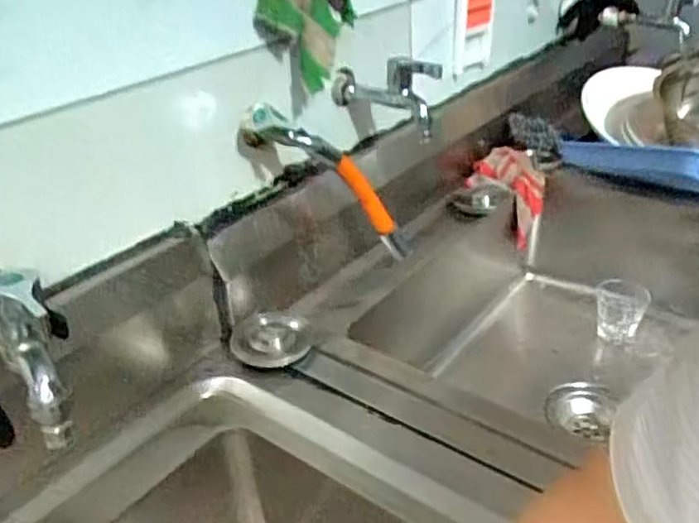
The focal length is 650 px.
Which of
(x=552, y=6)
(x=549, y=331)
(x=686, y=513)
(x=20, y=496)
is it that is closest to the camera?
(x=686, y=513)

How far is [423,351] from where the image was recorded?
1.013 m

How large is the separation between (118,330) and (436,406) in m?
0.293

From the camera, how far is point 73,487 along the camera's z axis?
536mm

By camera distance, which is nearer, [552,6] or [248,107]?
[248,107]

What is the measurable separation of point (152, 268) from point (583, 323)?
0.689 metres

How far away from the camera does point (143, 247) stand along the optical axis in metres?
0.600

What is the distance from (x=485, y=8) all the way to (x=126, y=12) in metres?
0.592

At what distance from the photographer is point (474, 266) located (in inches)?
40.00

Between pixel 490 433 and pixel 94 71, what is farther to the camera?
pixel 94 71

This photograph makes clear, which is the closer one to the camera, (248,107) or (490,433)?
(490,433)

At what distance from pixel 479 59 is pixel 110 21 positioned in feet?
1.958

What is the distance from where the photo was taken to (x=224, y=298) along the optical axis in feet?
2.154

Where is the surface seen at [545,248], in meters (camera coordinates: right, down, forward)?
(0.319, -0.021, 1.056)

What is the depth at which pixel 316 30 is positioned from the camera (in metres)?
0.644

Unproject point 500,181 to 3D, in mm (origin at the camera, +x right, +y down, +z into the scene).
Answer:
(225, -119, 966)

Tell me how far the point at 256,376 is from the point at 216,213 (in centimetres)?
17.2

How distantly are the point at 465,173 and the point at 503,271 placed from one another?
0.185 m

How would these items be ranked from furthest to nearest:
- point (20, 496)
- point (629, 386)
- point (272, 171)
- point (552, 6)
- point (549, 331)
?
point (552, 6)
point (549, 331)
point (629, 386)
point (272, 171)
point (20, 496)

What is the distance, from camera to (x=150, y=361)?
1.998 feet

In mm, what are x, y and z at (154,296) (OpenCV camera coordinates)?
(-185, 33, 613)

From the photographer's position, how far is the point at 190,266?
2.060 ft

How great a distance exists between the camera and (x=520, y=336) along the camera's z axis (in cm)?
98.8
